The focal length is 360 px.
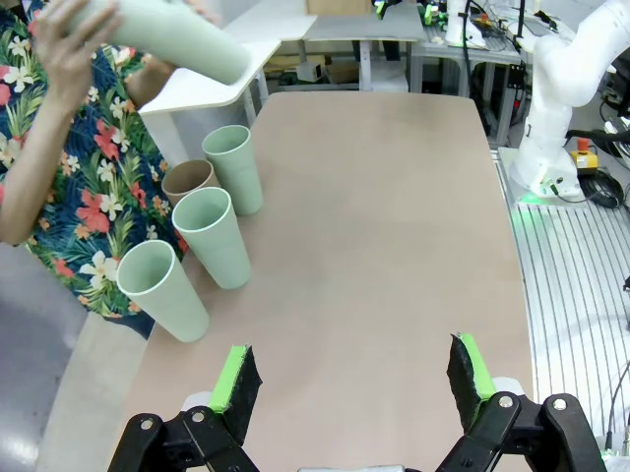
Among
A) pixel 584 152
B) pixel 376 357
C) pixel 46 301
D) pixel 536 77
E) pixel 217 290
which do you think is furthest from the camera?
pixel 46 301

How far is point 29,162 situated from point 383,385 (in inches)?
22.29

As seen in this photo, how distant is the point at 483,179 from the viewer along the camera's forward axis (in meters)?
0.70

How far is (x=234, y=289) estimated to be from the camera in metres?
0.59

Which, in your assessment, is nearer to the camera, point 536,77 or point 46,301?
point 536,77

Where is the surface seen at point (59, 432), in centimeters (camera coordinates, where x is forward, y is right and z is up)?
(124.0, -126.1, -92.9)

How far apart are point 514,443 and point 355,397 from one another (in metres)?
0.40

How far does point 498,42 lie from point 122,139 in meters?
2.11

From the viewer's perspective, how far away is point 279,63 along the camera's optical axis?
2.60 meters

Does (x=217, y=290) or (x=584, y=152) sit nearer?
(x=217, y=290)

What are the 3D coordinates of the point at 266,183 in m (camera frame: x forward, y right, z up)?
(0.756, -0.108, 0.128)

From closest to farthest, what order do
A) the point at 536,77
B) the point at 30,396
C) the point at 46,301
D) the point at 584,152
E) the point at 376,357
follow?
the point at 376,357
the point at 536,77
the point at 584,152
the point at 30,396
the point at 46,301

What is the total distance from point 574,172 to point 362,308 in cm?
74.2

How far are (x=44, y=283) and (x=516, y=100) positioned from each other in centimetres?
320.4

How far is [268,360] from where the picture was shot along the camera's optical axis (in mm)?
500

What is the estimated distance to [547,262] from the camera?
27.83 inches

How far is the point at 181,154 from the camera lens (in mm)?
2199

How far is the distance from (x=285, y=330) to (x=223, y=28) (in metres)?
2.44

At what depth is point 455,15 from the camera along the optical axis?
1.55 metres

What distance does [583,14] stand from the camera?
2.11 meters

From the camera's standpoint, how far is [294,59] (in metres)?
2.58

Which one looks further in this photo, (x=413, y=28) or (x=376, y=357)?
(x=413, y=28)

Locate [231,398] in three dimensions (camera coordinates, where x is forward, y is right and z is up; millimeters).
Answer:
(99, -26, -47)
